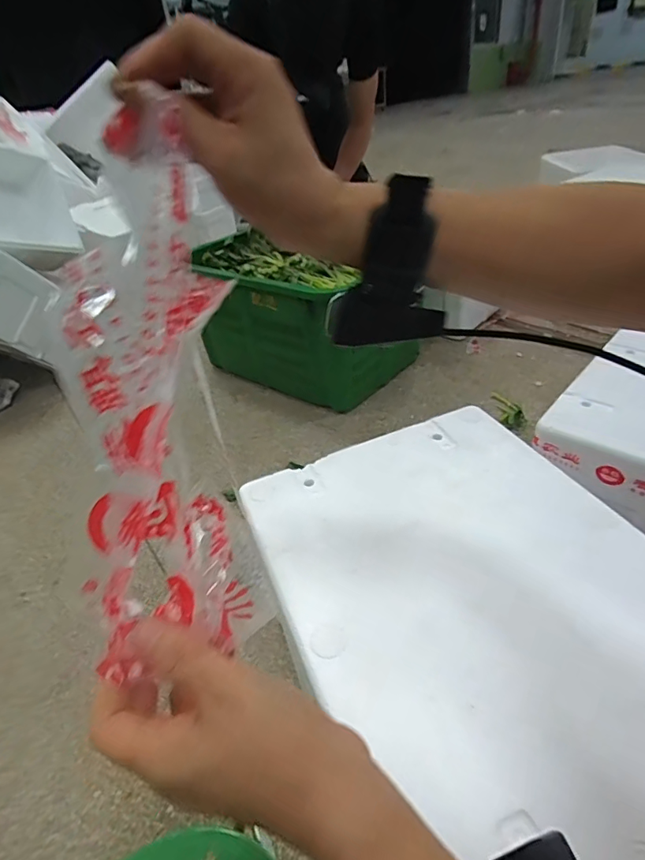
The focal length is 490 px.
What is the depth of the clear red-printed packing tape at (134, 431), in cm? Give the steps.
Edge pixels: (148, 87), (222, 650)
Physical size ≈ 28.2 cm
Size in the image = √((222 - 148)² + (650 - 87)²) = 568 px
Depth = focal length · physical size / size in the image = 490 · 28.2 / 568 = 24.3 cm
